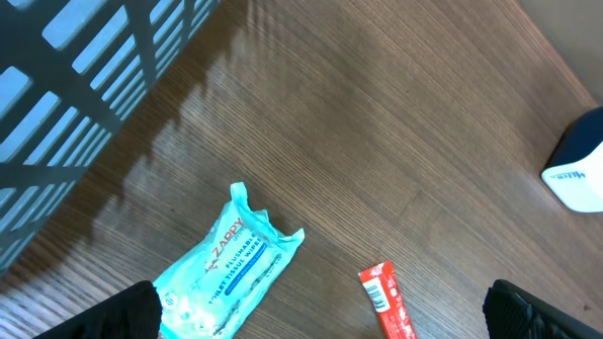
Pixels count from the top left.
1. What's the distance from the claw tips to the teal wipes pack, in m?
0.177 m.
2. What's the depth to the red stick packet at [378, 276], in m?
0.326 m.
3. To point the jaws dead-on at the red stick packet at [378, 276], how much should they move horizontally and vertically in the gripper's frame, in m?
Right by 0.055 m, down by 0.155 m.
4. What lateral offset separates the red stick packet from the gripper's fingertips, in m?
Right by 0.055 m.
